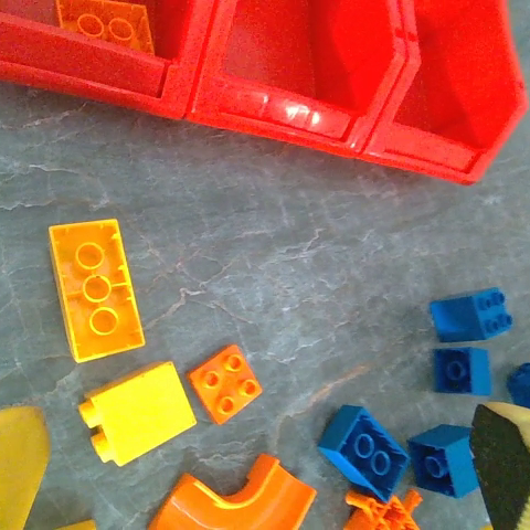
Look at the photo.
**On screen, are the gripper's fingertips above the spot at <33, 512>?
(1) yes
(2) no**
1

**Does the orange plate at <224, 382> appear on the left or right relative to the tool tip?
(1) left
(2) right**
1

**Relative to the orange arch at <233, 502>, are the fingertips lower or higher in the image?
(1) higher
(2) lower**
1

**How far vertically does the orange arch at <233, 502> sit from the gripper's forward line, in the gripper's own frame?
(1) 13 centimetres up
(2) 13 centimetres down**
2

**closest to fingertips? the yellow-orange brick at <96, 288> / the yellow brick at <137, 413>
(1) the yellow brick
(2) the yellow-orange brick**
1

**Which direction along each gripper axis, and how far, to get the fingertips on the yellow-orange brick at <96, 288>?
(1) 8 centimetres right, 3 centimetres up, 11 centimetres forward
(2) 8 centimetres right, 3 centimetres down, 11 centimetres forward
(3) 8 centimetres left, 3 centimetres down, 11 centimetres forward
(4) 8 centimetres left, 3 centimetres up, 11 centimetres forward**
3

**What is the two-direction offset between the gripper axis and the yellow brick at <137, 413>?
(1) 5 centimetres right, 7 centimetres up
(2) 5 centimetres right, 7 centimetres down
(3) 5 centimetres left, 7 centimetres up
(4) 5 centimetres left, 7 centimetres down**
4

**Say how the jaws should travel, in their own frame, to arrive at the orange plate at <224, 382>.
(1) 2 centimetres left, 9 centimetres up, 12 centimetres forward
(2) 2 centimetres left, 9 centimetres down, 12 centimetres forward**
2

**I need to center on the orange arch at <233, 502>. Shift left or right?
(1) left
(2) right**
1

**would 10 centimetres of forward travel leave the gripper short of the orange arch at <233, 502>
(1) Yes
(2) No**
2

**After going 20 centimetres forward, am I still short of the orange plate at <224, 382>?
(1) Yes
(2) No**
2

